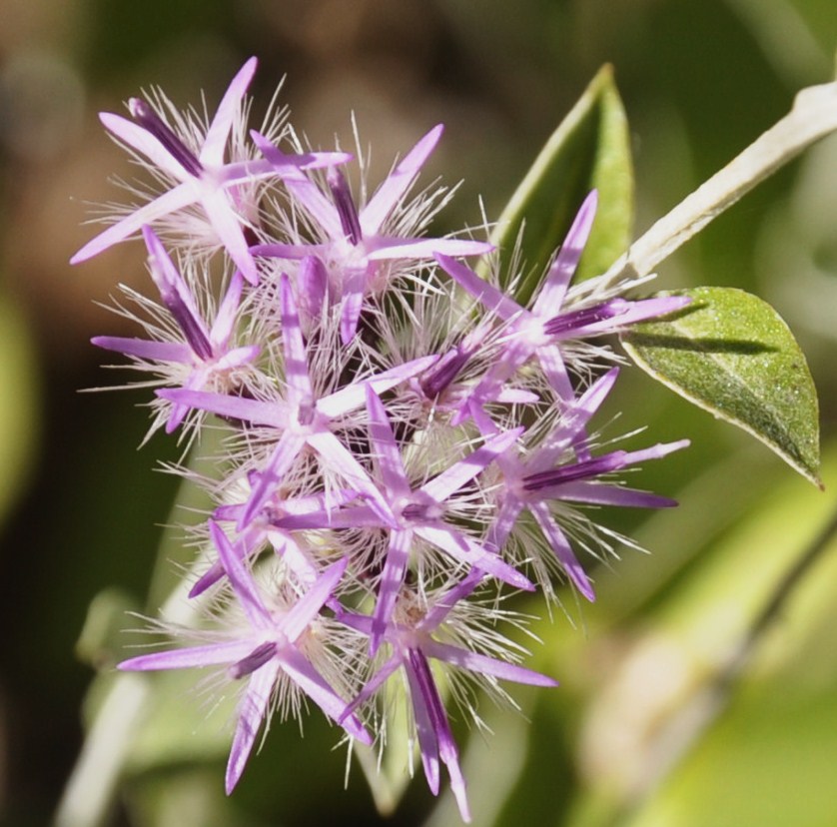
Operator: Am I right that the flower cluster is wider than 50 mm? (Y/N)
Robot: N
